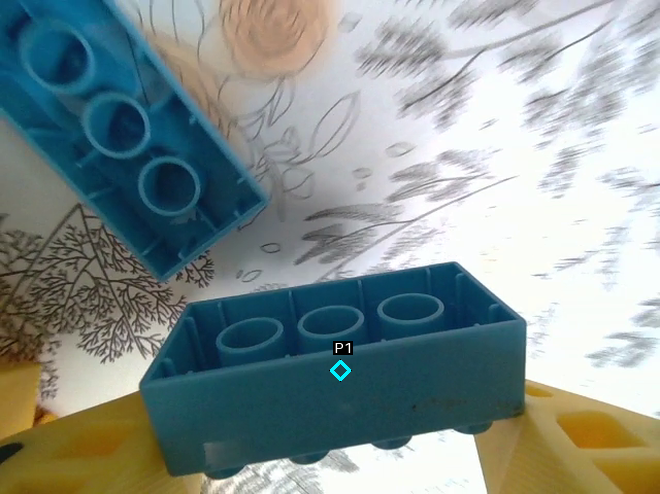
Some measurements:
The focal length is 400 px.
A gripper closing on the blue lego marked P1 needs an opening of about 1.3 inches.
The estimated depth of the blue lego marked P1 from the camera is 2.5 inches.
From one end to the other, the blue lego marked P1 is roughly 2.5 inches.
